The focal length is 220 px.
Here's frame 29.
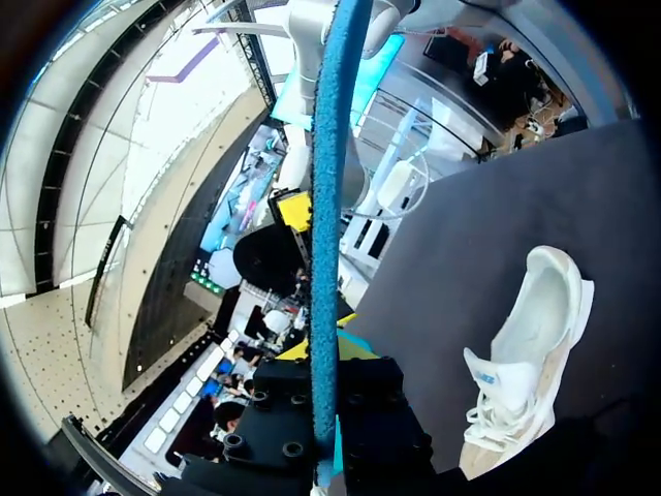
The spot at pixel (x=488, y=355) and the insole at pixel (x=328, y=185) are 0.36 m apart.
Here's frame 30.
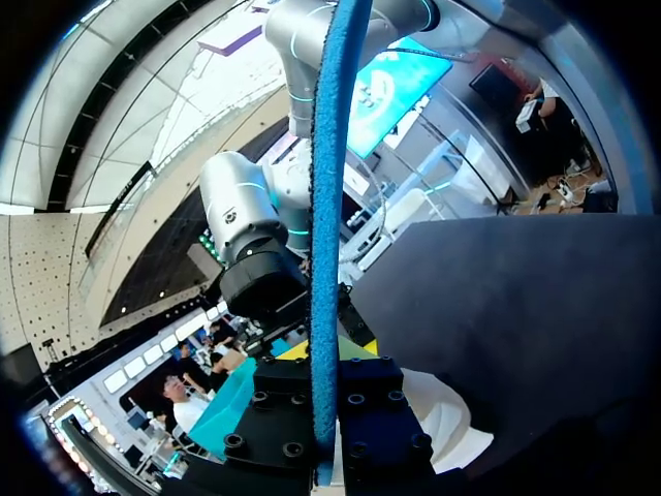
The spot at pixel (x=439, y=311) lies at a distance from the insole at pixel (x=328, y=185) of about 0.35 m.
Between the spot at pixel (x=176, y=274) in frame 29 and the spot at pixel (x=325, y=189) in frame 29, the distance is 7.52 m.
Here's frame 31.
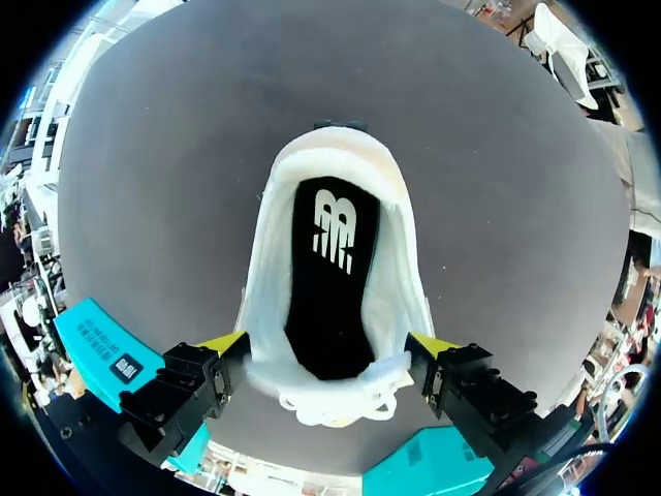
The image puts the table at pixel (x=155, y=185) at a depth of 0.19 m.
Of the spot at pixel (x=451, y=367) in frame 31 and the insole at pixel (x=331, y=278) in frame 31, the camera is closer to the spot at pixel (x=451, y=367) in frame 31.
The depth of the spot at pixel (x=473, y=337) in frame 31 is 0.21 m.
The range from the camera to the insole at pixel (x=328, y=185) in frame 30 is 0.05 m.
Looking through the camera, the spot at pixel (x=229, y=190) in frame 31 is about 0.19 m away.
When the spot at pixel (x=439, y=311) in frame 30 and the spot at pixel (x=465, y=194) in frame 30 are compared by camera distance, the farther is the spot at pixel (x=465, y=194) in frame 30.
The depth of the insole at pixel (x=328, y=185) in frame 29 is 0.05 m.
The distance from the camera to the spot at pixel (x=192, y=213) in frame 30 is 5.71 m.
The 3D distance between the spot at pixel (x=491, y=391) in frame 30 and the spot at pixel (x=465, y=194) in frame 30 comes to 2.16 m.
